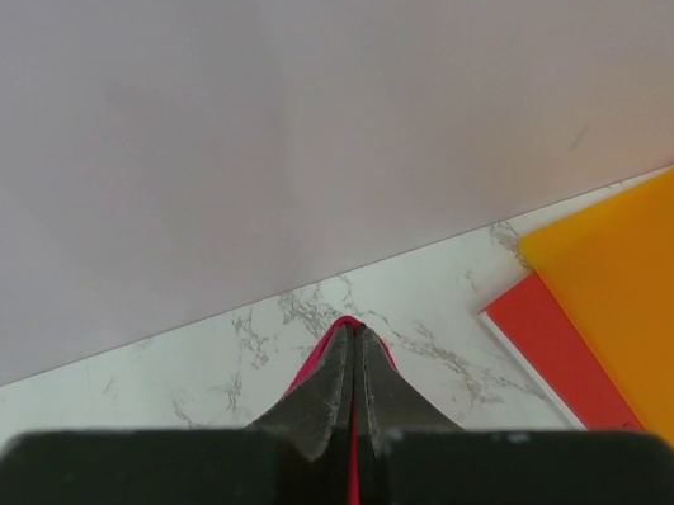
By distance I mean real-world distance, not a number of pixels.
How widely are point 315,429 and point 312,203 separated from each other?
0.691 feet

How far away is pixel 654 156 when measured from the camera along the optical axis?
36.1cm

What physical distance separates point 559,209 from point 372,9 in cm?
25.4

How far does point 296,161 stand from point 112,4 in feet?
0.35

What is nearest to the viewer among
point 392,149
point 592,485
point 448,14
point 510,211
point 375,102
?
point 592,485

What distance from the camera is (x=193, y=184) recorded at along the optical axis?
0.774ft

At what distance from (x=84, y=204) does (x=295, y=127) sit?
0.328ft

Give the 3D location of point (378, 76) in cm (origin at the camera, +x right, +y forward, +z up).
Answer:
(1.8, 21.2, 7.4)

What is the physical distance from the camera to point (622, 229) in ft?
1.15

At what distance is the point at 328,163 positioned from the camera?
0.25 m

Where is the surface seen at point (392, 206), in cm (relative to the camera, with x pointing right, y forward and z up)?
(3.5, 30.8, 2.9)

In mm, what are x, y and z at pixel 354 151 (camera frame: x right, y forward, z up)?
(9, 251, 50)

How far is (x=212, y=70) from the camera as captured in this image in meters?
0.18

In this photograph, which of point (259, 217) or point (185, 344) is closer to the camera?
point (259, 217)

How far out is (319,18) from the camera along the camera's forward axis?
17.9cm

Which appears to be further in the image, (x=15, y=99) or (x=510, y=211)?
(x=510, y=211)

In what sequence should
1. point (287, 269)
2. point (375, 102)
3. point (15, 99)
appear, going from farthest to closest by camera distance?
point (287, 269)
point (375, 102)
point (15, 99)

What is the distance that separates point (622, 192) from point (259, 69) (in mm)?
306

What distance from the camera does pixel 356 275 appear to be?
37.0 cm

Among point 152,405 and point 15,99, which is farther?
point 152,405

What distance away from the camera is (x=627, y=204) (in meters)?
0.36

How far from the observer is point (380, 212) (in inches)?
12.19

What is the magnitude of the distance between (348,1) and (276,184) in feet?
0.33
